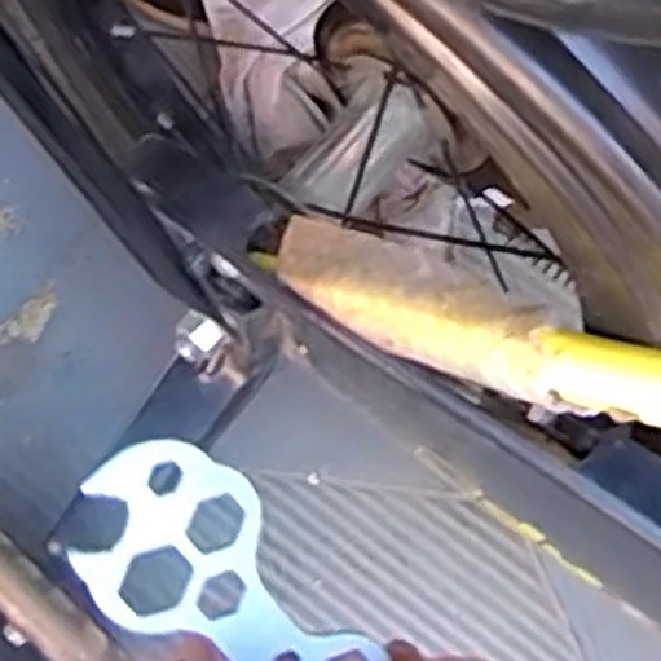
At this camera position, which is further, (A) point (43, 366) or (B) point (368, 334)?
(A) point (43, 366)

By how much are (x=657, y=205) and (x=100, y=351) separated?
14.07 inches

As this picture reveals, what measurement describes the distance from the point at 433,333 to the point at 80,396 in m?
0.286

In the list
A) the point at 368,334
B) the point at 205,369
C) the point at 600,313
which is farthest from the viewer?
the point at 205,369

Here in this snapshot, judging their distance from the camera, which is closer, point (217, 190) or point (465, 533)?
point (217, 190)

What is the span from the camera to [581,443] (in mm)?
289

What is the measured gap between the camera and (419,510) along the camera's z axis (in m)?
0.493

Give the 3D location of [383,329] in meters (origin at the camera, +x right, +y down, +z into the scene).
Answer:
(0.014, 0.000, 0.269)

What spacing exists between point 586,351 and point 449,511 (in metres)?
0.278

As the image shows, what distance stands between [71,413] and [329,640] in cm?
25.9

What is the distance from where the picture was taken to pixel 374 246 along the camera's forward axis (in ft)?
0.906

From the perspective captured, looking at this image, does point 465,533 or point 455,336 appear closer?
point 455,336

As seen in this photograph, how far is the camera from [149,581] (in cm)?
24.3

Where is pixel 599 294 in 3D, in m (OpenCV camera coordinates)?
(0.058, -0.008, 0.228)

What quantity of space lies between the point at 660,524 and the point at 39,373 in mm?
328

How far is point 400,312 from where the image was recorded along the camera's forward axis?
0.865ft

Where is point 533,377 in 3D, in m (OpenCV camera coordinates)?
(0.045, 0.010, 0.236)

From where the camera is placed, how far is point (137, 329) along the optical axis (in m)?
0.509

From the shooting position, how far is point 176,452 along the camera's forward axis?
24.0 centimetres

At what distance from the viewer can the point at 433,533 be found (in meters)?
0.491

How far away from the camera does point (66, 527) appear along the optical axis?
15.99 inches

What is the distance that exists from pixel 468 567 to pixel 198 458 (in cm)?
27.5

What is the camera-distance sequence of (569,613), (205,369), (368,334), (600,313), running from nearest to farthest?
(600,313)
(368,334)
(205,369)
(569,613)
